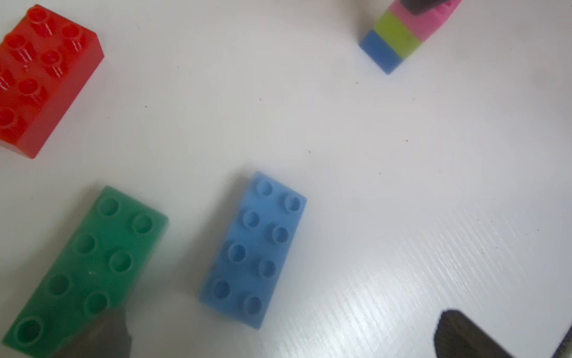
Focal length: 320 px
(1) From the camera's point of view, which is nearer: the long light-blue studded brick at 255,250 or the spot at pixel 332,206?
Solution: Pretty sure it's the long light-blue studded brick at 255,250.
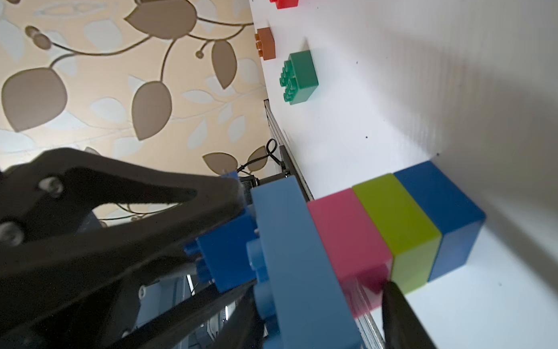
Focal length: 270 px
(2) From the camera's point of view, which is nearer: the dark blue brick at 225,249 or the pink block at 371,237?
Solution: Pretty sure it's the pink block.
